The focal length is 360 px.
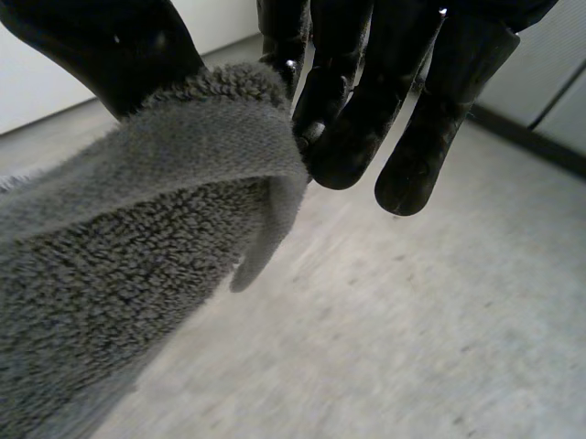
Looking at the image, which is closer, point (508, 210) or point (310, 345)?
point (310, 345)

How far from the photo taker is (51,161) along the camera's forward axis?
73.6cm

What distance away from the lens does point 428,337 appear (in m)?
0.66

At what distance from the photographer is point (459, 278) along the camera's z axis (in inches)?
30.01

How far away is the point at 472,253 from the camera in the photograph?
81.4cm

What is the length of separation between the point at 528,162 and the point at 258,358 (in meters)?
1.03

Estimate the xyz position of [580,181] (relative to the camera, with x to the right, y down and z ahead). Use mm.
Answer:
(892, -107, 1094)

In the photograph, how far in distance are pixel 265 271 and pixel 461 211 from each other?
53.6 centimetres

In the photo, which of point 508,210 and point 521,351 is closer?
point 521,351

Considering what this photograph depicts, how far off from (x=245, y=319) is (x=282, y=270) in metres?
0.12

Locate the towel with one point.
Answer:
(119, 239)

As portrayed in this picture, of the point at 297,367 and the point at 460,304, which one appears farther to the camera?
the point at 460,304

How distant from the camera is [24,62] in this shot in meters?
0.73

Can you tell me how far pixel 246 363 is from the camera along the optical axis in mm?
569

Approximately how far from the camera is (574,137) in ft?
3.53

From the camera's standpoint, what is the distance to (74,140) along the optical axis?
77.9 centimetres

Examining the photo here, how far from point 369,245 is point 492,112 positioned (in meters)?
0.76

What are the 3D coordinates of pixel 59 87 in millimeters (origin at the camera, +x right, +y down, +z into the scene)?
(-518, -292, 805)
